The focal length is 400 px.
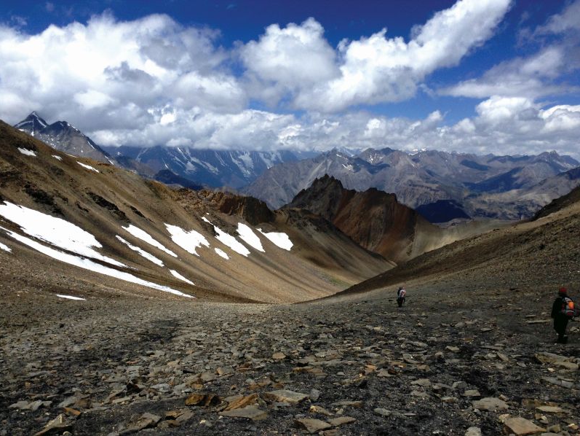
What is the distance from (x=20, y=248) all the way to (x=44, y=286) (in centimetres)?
1130

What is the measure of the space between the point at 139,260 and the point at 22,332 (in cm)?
4409

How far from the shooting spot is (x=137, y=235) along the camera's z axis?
7291 cm

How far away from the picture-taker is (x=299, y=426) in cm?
804

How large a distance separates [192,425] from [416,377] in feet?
19.1

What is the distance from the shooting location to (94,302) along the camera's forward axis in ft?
91.4

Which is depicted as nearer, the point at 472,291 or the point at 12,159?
the point at 472,291

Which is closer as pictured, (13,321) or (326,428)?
(326,428)

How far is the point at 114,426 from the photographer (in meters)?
8.56

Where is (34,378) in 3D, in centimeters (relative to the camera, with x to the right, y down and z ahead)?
(-756, 473, 1192)

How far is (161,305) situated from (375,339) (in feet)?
65.6

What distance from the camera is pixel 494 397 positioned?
29.7 feet

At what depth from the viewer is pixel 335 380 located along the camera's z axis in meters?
10.6

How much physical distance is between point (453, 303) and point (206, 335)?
13425 mm

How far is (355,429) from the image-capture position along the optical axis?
785cm

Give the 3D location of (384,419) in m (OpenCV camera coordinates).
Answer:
(1.95, 4.15, 8.32)

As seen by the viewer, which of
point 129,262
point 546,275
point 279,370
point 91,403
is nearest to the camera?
point 91,403

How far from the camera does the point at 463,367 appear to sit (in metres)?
11.2

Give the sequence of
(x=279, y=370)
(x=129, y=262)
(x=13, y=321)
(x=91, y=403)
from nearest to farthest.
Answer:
(x=91, y=403) → (x=279, y=370) → (x=13, y=321) → (x=129, y=262)

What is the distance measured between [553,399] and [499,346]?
4.23 meters

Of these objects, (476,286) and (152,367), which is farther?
(476,286)

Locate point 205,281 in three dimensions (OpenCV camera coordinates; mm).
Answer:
(-13897, 10375, 66359)

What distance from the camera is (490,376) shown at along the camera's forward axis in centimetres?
1034
